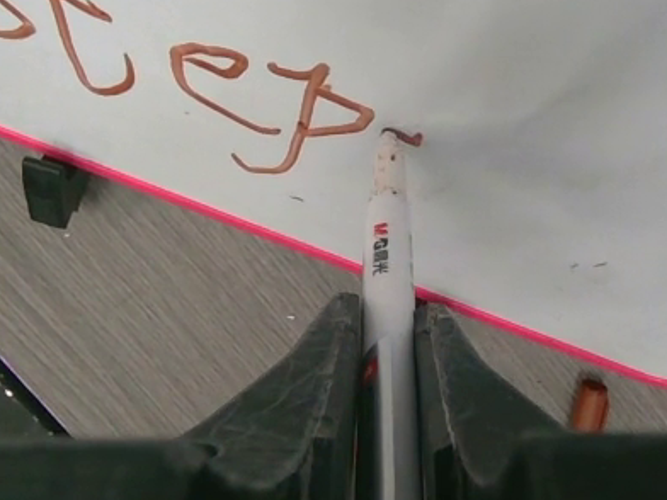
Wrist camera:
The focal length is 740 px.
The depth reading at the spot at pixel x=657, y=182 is 0.165 metres.
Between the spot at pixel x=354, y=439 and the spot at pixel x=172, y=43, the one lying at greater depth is the spot at pixel x=172, y=43.
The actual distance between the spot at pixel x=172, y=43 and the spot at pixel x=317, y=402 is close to 0.123 metres.
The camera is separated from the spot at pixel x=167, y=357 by 0.305 metres.
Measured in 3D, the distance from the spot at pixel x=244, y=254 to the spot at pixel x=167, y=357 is 0.055 metres.
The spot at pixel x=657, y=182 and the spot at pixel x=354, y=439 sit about 0.099 metres from each other.
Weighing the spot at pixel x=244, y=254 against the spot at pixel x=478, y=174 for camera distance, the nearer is the spot at pixel x=478, y=174.
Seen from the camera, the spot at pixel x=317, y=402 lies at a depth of 0.093 metres.
